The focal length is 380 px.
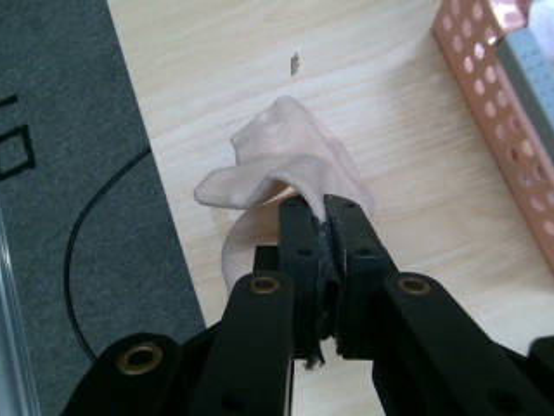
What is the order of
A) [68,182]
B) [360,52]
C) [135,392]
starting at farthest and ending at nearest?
[68,182] > [360,52] > [135,392]

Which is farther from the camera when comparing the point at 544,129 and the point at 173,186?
the point at 173,186

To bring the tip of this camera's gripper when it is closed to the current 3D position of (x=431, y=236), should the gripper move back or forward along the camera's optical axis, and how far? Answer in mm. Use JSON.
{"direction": "forward", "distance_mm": 120}

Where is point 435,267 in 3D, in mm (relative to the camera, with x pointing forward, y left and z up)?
(230, -98, -37)

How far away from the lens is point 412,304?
6.8cm

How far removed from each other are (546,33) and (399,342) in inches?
9.67

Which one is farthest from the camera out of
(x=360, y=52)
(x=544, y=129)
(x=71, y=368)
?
(x=71, y=368)

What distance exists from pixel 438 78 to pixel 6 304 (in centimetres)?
103.9

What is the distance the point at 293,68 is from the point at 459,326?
22.6cm

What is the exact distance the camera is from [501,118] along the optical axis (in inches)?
8.27

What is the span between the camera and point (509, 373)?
0.051 m

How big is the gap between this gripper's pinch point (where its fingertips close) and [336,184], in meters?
0.048

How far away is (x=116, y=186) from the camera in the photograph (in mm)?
916

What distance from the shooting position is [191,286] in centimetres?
86.4

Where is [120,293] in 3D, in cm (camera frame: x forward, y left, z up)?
(88.0, 36.6, -20.1)

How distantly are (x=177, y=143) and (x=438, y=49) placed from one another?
0.613ft

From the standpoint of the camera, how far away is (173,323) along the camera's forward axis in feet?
2.814

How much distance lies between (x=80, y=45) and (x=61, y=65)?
70 millimetres

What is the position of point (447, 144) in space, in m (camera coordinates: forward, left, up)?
(0.239, -0.110, 0.041)

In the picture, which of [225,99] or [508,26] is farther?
[225,99]

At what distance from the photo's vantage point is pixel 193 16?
0.267m

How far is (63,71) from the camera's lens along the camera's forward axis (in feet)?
3.193

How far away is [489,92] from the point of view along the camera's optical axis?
0.691 ft

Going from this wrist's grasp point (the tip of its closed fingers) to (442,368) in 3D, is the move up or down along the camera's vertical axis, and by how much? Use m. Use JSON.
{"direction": "down", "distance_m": 0.016}

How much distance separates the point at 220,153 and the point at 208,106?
3.5 cm

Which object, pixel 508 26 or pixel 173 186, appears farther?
pixel 173 186

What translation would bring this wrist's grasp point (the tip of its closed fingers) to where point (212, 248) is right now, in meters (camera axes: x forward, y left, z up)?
(0.132, 0.054, -0.020)
